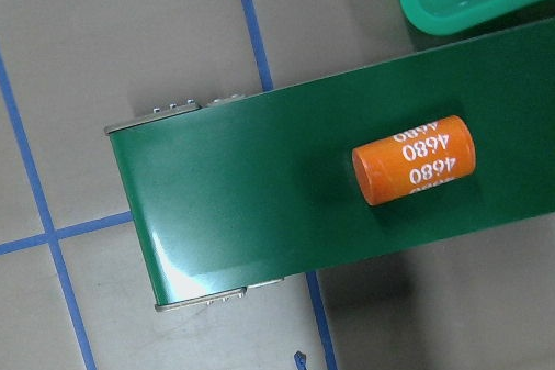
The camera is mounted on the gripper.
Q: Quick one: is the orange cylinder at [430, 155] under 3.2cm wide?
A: No
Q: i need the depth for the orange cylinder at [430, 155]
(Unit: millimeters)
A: 369mm
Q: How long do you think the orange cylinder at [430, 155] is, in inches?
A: 3.4in
